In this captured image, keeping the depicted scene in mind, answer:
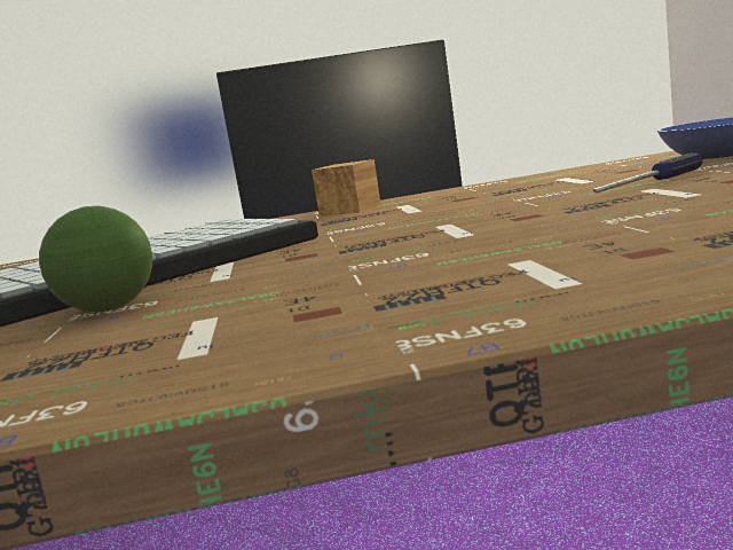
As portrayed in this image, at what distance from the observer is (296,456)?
8.33 inches

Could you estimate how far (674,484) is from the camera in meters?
1.667

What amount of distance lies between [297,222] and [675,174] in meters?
0.297

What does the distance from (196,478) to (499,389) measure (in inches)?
3.79

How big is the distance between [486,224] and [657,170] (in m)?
0.167

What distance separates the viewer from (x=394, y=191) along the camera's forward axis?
249.3 cm

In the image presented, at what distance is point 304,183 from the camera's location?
2.444 meters

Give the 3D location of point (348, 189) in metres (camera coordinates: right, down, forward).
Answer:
(-0.016, -0.078, 0.633)

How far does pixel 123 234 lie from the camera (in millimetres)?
357

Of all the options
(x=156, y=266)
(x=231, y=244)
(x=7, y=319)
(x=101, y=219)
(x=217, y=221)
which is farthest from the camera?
(x=217, y=221)

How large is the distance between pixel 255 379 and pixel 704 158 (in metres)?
0.543

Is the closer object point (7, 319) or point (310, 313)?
point (310, 313)

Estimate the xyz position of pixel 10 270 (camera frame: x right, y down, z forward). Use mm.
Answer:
(-243, -3, 475)

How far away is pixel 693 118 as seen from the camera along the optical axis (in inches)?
104.25

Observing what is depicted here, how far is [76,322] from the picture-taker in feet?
1.181

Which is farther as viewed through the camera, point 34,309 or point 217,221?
point 217,221

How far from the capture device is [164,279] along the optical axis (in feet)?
1.438
